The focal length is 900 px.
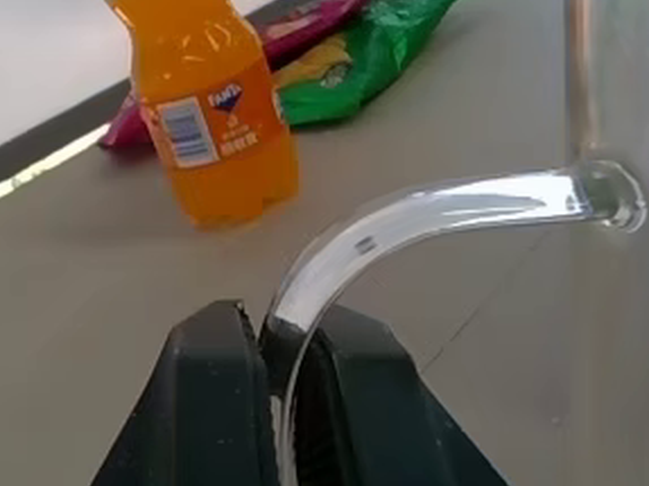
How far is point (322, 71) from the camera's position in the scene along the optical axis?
1.716ft

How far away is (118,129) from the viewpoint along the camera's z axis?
1.803 ft

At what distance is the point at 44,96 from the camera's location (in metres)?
0.74

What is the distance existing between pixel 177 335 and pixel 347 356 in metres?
0.02

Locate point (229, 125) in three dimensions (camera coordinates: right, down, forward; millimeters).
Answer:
(-43, -52, 397)

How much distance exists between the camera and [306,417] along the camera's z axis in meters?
0.08

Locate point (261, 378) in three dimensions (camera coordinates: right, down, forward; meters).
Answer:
(-0.006, 0.012, 0.077)

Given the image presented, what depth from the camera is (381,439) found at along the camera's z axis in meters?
0.07

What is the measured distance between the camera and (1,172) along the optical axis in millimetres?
710

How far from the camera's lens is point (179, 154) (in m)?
0.40

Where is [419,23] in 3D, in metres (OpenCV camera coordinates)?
(0.058, -0.140, 0.588)

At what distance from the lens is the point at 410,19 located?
580mm

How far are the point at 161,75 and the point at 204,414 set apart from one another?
339 millimetres

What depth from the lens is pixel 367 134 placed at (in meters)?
0.48

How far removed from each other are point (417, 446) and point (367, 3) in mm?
540

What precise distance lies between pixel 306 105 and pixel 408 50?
89mm
